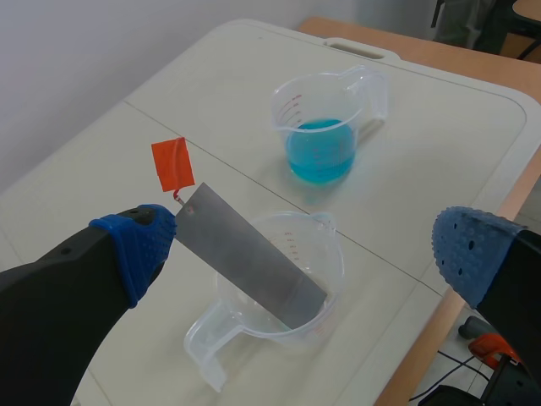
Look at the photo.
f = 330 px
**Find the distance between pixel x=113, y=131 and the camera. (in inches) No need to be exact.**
Its depth is about 20 in.

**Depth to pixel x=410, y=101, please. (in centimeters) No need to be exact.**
Depth: 41 cm.

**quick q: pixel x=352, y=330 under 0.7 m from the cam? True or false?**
True.

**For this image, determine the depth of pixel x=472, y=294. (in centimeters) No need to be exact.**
Approximately 9 cm.

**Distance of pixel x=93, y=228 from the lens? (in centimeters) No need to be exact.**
Estimated at 9 cm.

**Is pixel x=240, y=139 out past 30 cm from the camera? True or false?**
True.

